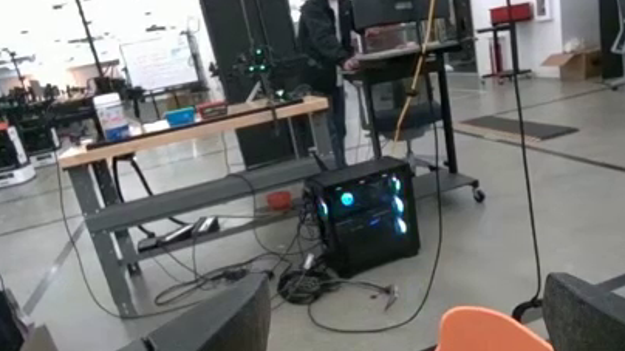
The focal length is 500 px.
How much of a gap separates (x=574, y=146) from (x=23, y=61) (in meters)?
4.324

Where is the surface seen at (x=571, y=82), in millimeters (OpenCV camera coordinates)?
(2501, -898, 4661)

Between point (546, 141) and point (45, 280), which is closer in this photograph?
point (45, 280)

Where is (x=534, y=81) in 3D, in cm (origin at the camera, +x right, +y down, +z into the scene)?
(227.4, -96.6, 498.5)

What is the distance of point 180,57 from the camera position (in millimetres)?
2434

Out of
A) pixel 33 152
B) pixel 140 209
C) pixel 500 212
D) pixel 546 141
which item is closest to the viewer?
pixel 140 209

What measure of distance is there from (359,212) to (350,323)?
18.65 inches

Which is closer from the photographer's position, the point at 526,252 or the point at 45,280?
the point at 526,252

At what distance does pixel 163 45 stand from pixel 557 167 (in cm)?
215.0

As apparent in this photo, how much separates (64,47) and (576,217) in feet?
13.847

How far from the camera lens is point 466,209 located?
2.435m

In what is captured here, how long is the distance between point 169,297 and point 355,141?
1477 millimetres

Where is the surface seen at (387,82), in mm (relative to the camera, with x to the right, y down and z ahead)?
(370, -449, 2445)

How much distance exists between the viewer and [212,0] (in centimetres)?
211.2

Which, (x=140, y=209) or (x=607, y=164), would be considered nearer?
(x=140, y=209)

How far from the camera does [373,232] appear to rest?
2.024 m

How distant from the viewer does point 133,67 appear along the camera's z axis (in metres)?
2.413

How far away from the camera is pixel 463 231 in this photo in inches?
87.04

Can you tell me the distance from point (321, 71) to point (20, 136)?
313.8 cm

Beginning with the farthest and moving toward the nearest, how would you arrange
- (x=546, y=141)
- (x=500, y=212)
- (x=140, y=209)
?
(x=546, y=141)
(x=500, y=212)
(x=140, y=209)

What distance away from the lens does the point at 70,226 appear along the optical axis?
334.7cm

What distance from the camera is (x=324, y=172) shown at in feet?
6.956

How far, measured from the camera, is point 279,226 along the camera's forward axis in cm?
264.6
